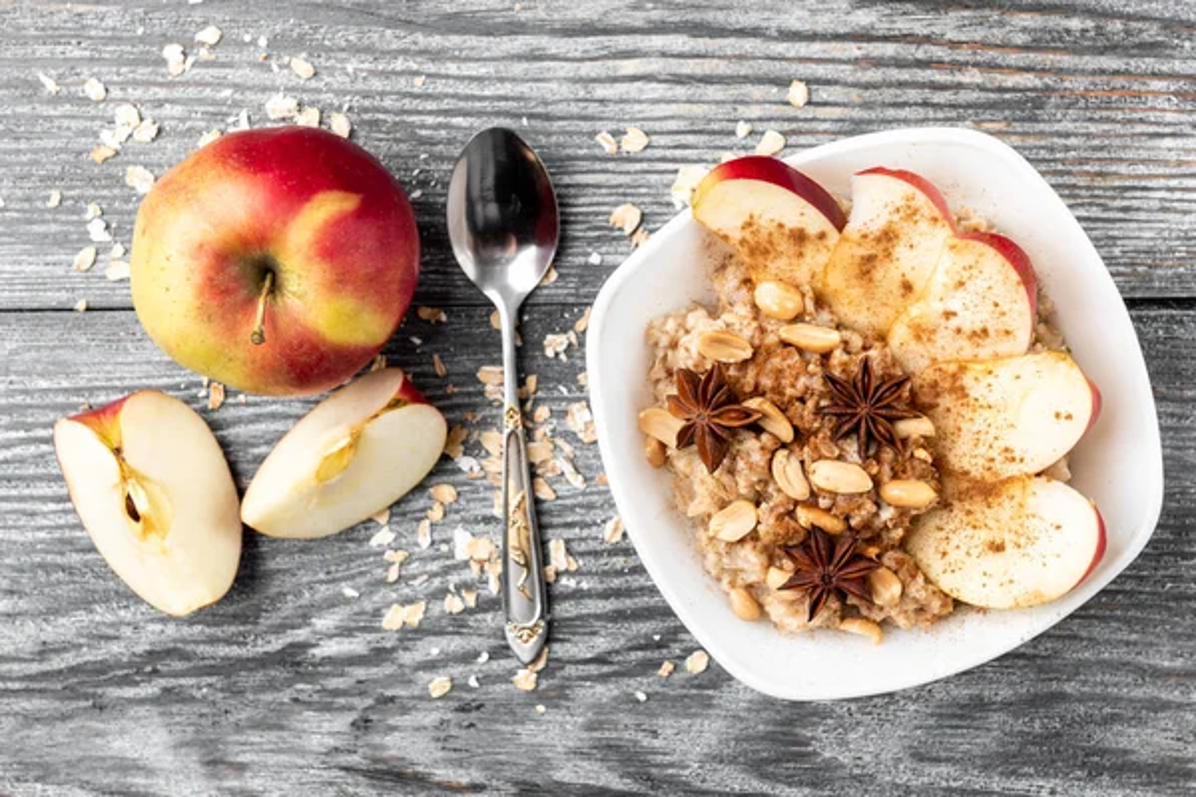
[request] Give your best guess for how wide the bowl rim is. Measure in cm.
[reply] 14.1
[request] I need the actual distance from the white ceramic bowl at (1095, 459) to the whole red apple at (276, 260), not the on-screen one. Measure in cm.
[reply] 21.7
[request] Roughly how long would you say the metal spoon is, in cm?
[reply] 15.0
